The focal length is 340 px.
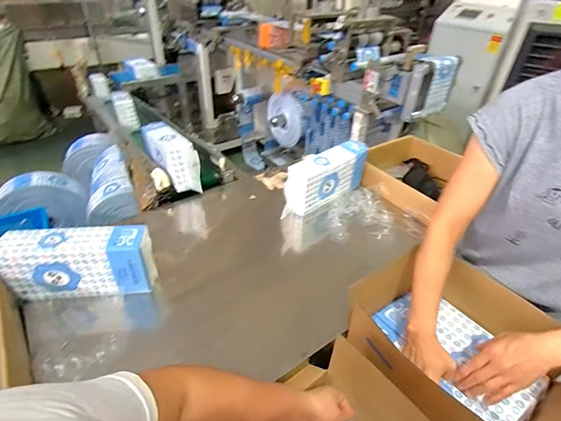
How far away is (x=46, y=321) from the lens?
2.623 feet

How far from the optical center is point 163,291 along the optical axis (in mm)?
954

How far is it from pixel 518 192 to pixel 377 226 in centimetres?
50.5

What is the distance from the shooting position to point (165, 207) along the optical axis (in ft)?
3.914

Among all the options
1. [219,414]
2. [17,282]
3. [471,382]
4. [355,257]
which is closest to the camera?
[219,414]

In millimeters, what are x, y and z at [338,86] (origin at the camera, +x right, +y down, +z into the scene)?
(307, -656, 1790)

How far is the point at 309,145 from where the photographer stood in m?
2.188

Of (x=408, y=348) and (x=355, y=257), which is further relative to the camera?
(x=355, y=257)

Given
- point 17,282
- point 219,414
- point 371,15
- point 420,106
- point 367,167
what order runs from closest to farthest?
point 219,414
point 17,282
point 367,167
point 420,106
point 371,15

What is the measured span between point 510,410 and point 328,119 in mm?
1625

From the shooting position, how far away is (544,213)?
0.610 meters

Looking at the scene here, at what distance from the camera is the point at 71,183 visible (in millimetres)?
1936

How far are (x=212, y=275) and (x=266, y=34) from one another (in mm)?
1672

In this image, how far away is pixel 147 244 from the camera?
83.1 centimetres

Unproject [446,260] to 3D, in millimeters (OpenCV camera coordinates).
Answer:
(341, 103, 694)

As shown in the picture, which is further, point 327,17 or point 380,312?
point 327,17

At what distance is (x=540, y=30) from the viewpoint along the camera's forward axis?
154.0cm

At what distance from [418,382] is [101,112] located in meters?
2.399

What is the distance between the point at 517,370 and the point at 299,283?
2.030 ft

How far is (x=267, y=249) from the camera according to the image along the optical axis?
1.141m

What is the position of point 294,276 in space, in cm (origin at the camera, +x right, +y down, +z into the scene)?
(4.7, 21.8, 111.1)

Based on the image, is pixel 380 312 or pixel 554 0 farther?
pixel 554 0

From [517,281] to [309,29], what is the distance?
162.8 cm
